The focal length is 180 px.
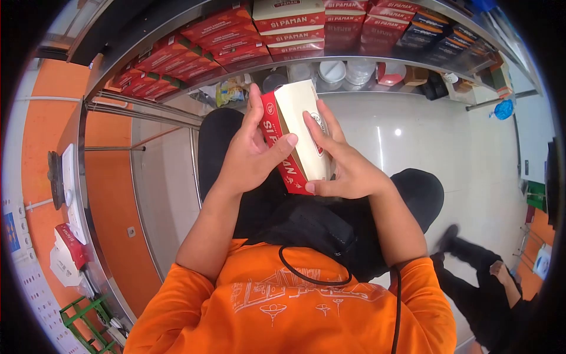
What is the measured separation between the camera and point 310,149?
0.873ft

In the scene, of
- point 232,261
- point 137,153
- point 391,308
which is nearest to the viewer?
point 391,308

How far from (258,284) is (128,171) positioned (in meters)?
1.488

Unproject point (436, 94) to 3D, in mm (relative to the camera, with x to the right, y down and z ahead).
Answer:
(921, -535, 699)

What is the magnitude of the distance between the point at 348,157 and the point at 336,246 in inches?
7.11

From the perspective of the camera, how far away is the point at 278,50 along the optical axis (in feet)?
1.518

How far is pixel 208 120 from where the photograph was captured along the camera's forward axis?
1.574 ft

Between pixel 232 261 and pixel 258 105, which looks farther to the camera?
pixel 232 261

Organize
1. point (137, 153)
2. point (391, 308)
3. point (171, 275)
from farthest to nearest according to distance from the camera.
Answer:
point (137, 153)
point (171, 275)
point (391, 308)

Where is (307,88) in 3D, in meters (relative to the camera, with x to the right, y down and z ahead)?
(0.040, -0.156, 0.269)

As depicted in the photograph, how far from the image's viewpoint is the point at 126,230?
1.087 meters

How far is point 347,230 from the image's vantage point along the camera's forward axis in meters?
0.355

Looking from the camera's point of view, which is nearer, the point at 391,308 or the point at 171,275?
the point at 391,308

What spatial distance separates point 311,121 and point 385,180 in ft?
0.514

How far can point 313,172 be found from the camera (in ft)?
0.907

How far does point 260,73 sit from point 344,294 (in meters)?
0.986

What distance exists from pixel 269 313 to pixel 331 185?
195mm

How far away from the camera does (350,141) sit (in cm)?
103.5

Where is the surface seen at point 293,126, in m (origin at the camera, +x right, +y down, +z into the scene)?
(0.015, -0.077, 0.242)

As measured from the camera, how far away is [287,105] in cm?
22.7

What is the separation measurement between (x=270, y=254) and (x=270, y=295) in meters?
0.119

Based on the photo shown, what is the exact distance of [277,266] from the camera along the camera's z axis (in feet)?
0.951
